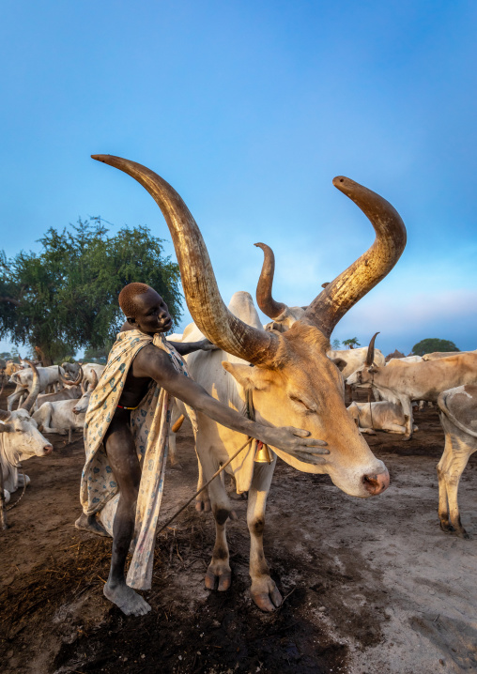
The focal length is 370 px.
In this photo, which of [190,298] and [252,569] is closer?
[190,298]

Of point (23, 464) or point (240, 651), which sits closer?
point (240, 651)

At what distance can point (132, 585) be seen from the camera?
7.74ft

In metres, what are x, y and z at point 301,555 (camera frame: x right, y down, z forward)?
(0.56, 1.93, 3.25)

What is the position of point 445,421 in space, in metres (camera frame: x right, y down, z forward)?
(2.20, 0.90, 3.91)

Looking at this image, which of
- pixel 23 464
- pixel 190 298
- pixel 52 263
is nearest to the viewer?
pixel 190 298

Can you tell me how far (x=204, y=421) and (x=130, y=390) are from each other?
0.62 m

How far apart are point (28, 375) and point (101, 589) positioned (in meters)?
10.0

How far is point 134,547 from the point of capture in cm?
246

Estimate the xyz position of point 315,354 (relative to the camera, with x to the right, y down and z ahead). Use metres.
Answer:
(0.45, 0.10, 2.17)

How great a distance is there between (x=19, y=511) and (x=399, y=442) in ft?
22.0

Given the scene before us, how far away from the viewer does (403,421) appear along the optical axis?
8.35 meters

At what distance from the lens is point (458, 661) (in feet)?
6.96

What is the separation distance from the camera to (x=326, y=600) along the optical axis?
2.64 metres

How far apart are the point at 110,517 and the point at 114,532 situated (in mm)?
381

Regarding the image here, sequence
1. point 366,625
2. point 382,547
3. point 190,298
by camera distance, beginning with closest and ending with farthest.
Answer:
point 190,298
point 366,625
point 382,547

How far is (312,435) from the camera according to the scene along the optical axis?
202 centimetres

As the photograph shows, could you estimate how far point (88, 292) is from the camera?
62.1 feet

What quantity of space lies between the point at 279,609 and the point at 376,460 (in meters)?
1.44

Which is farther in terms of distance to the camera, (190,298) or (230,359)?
(230,359)

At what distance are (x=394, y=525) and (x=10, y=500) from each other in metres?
4.65

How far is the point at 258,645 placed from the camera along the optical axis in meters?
2.26

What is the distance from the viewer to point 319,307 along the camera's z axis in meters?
2.47
